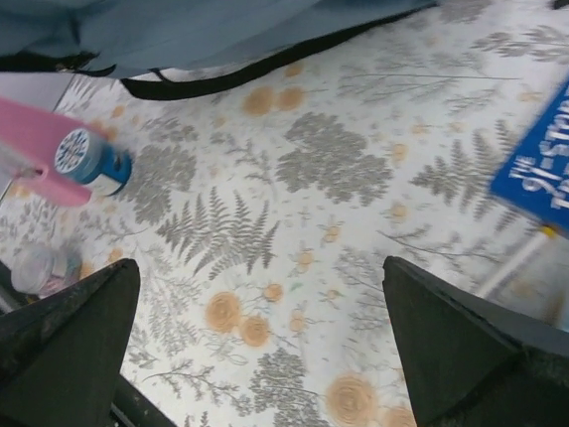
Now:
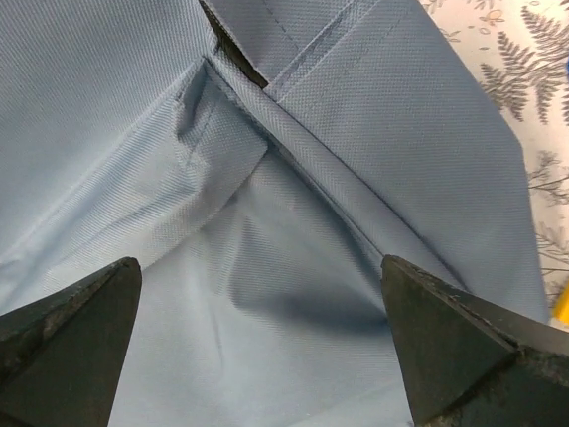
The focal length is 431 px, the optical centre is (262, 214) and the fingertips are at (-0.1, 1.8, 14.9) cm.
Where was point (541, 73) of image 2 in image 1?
[471, 179]
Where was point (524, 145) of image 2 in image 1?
[445, 223]
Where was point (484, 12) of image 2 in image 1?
[450, 120]
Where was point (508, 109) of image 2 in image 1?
[443, 195]
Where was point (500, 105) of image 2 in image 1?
[438, 190]
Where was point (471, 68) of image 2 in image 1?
[429, 155]
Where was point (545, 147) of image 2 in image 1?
[457, 229]
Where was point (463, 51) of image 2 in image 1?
[428, 141]
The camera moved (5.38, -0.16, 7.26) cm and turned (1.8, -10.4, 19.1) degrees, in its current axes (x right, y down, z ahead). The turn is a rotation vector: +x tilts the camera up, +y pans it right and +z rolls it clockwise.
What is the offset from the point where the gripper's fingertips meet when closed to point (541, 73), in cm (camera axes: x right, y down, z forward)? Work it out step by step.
In image 1: (471, 179)
Lens distortion: small
Without the rotation = (471, 179) rotated by (-1.8, 10.4, -19.1) degrees = (551, 102)
Disparity in y = 102 − 73 = 29 px
Pixels from centre = 102 − 214 = -112 px
Depth = (focal length × move down − pixels from centre × move ahead) / disparity = (431 × (-0.16) − (-112) × 7.26) / 29 = (-68.96 − (-813.12)) / 29 = 744.16 / 29 = 25.7 cm
Right of the camera ≈ 16.9 cm
Down from the camera ≈ -8.5 cm
From the fingertips = (right, down, depth) − fingertips = (16.9, -8.5, 25.7) − (-0.1, 1.8, 14.9) = (17.0, -10.3, 10.8) cm
Is that point where the fingertips would close? no
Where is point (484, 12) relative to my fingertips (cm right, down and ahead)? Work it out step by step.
In image 1: (450, 120)
Lens distortion: small
Without the rotation = (450, 120) rotated by (-1.8, 10.4, -19.1) degrees = (504, 51)
Disparity in y = 51 − 12 = 39 px
Pixels from centre = 51 − 214 = -163 px
Depth = (focal length × move down − pixels from centre × move ahead) / disparity = (431 × (-0.16) − (-163) × 7.26) / 39 = (-68.96 − (-1183.38)) / 39 = 1114.42 / 39 = 28.6 cm
Right of the camera ≈ 15.0 cm
Down from the camera ≈ -13.6 cm
From the fingertips = (right, down, depth) − fingertips = (15.0, -13.6, 28.6) − (-0.1, 1.8, 14.9) = (15.1, -15.4, 13.7) cm
Is that point where the fingertips would close? no
